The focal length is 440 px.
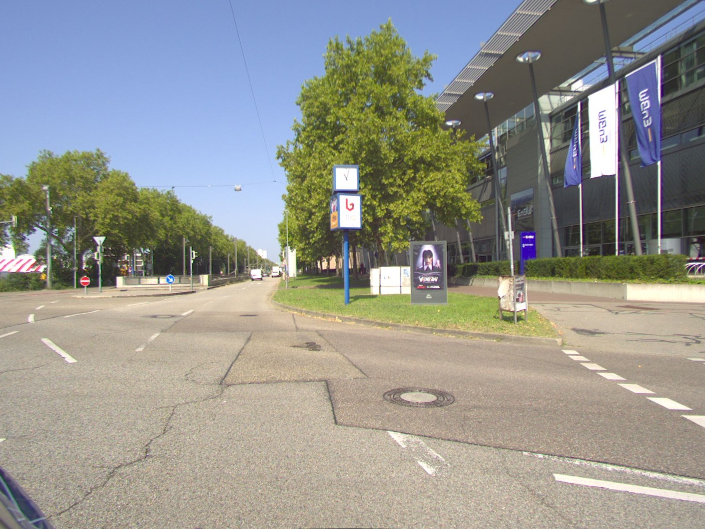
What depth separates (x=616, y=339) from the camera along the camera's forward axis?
9.59 meters

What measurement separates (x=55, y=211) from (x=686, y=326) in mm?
61745

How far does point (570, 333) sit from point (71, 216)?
62.1m

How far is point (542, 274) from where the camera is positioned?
2546 centimetres

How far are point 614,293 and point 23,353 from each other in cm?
2026

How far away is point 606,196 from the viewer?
3744cm

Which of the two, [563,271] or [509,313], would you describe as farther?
[563,271]

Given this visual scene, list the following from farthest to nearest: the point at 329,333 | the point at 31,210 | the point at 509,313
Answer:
the point at 31,210 > the point at 509,313 > the point at 329,333

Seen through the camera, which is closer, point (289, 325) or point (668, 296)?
point (289, 325)

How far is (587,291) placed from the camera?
20459 mm

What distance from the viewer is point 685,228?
37366 mm

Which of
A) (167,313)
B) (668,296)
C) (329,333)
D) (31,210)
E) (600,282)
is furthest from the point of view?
(31,210)

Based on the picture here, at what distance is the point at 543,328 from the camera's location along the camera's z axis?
10.3 m

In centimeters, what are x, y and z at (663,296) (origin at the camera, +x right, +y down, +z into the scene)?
(1238, 125, 1752)

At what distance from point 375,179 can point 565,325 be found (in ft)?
58.0

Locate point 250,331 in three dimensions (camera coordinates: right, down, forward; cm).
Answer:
(-255, 162, 1098)

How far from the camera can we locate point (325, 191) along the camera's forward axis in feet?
87.3

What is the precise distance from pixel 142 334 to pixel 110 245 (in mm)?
65937

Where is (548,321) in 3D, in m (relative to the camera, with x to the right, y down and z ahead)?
(5.27, 1.49, 11.82)

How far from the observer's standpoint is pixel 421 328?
37.0 feet

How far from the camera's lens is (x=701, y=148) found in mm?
28831

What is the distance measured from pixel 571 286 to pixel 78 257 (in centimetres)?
5870

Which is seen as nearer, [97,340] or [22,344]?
[22,344]
